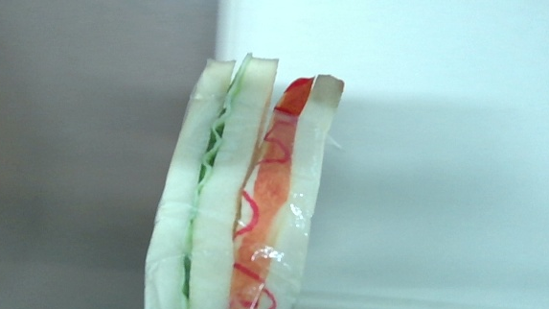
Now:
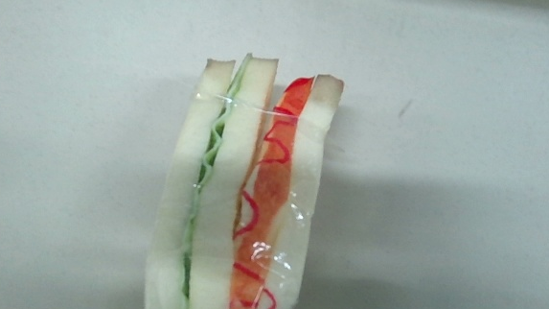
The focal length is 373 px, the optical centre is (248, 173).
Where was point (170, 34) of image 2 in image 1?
[421, 19]
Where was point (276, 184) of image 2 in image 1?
moved
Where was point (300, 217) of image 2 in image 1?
moved
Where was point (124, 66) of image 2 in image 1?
[383, 45]
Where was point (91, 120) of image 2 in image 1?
[355, 87]
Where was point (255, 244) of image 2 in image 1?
moved
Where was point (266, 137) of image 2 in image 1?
moved
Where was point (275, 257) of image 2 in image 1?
moved
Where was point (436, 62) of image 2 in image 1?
out of view
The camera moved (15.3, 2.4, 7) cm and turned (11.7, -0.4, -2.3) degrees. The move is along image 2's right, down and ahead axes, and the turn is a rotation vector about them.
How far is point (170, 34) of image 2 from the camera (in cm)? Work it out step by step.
Same point in image 1: (421, 19)
Lens distortion: small
With the camera's turn undone = (421, 19) rotated by (-11.7, 0.4, 2.3) degrees = (418, 108)
Parallax in x = 418 - 170 = 248 px
Pixels from centre = 418 - 248 = 170 px
Depth = (focal length · move right - pixels from centre · move ahead) / parallax = (373 · 15.3 - 170 · 7) / 248 = (5706.9 - 1190) / 248 = 4516.9 / 248 = 18.2 cm
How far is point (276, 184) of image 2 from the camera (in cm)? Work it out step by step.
Same point in image 1: it moved, so can't triangulate
Estimated depth ≈ 11.6 cm
